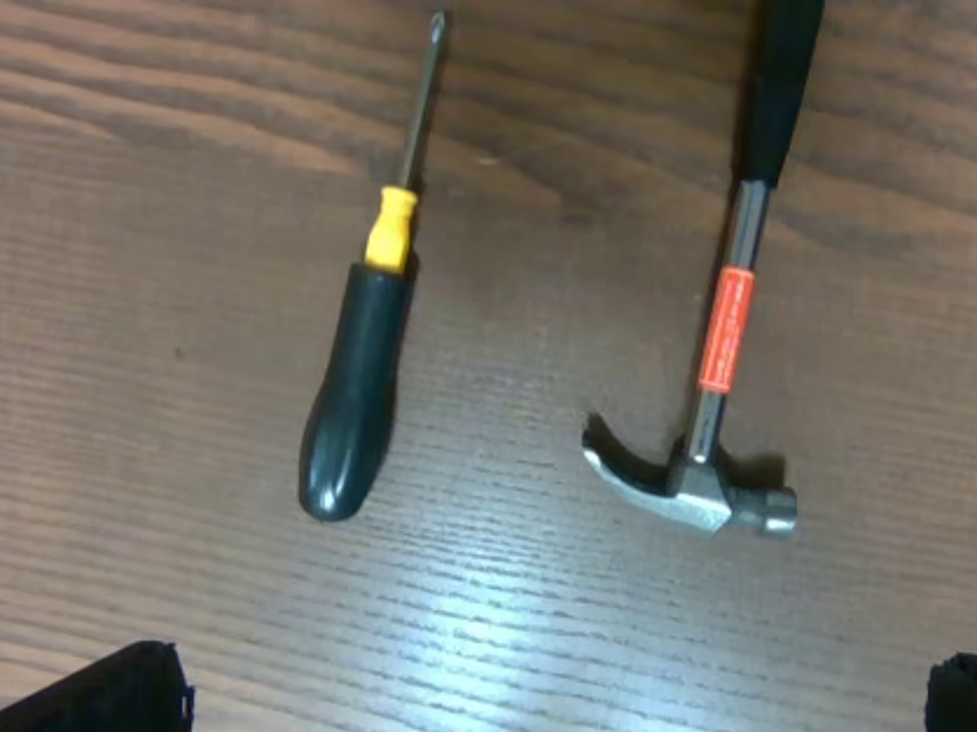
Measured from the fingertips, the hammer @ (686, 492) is 13 centimeters away.
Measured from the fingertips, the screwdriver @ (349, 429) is 14 centimeters away.
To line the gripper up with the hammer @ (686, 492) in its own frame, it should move 4 centimeters to the right and 4 centimeters down.
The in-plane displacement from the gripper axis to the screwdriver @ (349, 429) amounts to 6 centimeters to the left and 3 centimeters down.
